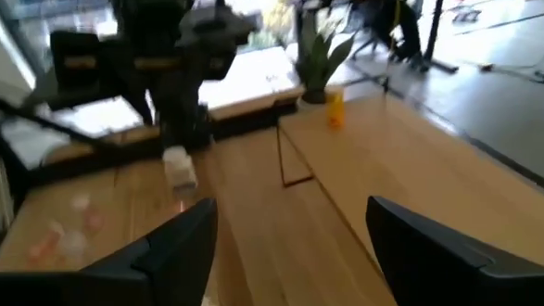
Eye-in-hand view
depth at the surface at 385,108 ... 474 mm
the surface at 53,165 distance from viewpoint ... 671 mm
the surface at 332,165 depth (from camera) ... 380 mm
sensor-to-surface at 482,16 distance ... 3770 mm
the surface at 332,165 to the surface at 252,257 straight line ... 191 mm
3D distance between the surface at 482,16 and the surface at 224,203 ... 4584 mm
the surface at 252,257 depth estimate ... 453 mm
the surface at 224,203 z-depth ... 551 mm
